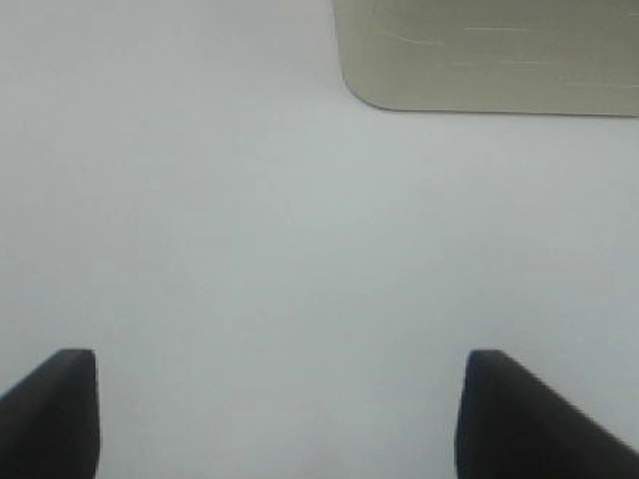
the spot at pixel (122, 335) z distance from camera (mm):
330
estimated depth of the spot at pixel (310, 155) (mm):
410
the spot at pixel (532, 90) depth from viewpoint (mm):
412
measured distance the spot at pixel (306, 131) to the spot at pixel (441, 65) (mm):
84
